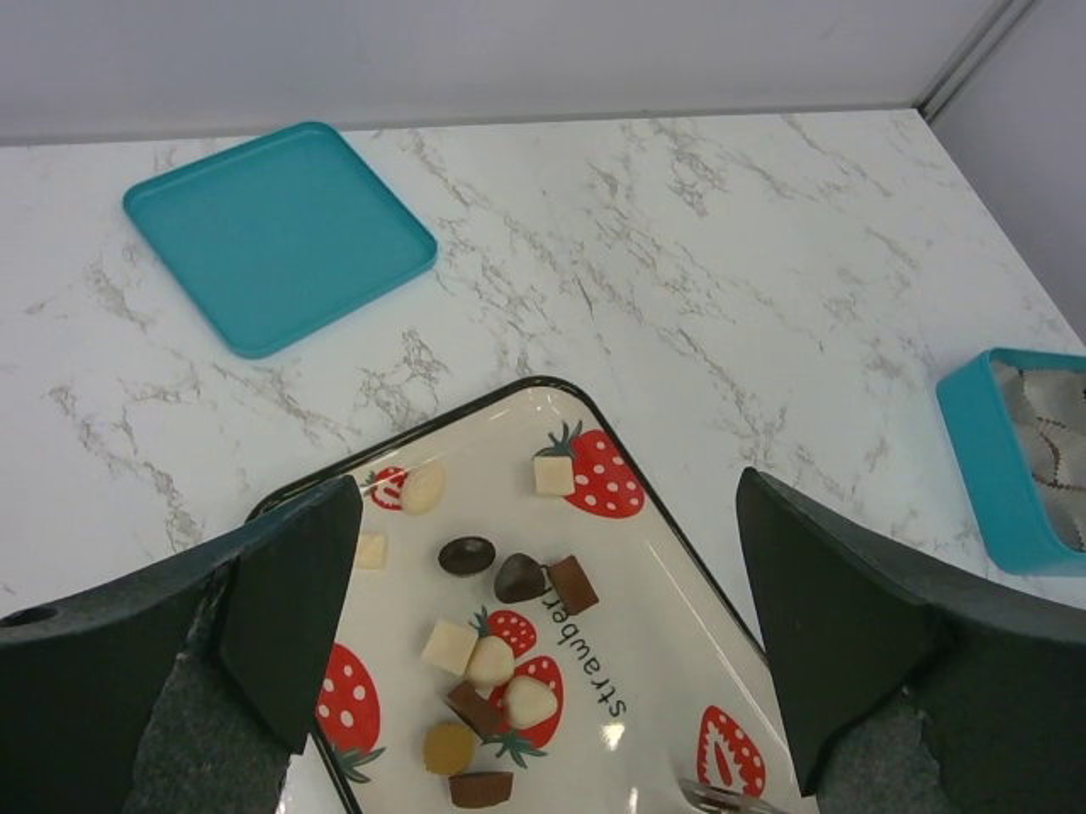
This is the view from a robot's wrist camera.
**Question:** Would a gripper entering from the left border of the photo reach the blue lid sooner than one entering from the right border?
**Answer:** Yes.

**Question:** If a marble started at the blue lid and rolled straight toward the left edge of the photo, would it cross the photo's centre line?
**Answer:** No.

